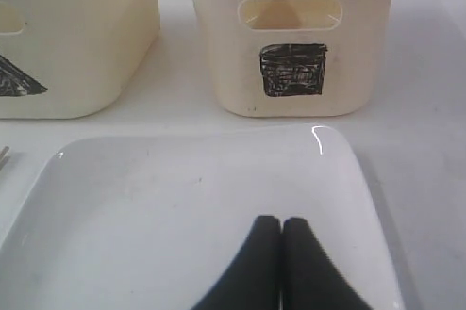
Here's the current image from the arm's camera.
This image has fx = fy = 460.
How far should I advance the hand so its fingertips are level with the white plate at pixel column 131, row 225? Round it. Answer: around 0.20 meters
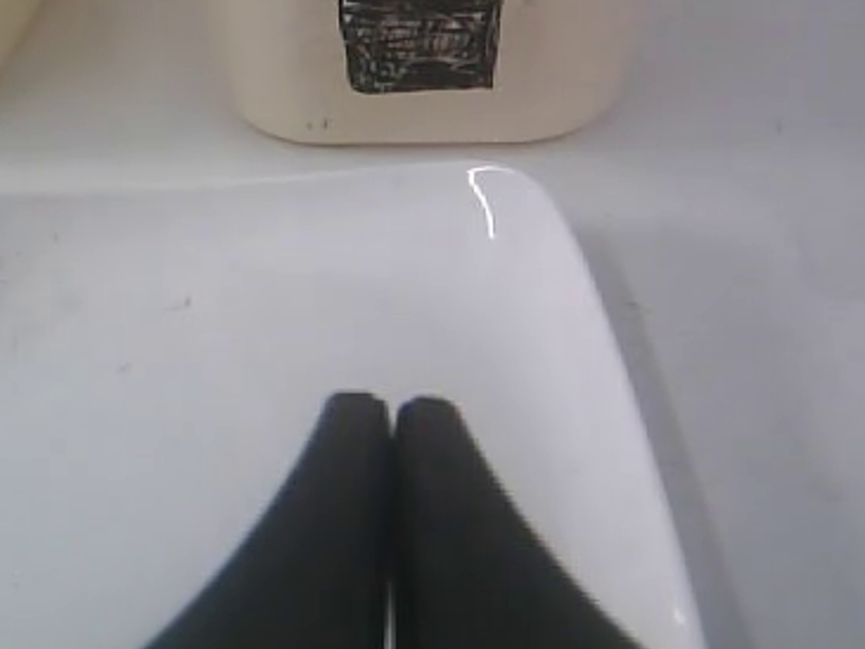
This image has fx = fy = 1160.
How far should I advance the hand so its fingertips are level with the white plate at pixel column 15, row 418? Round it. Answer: around 0.20 meters
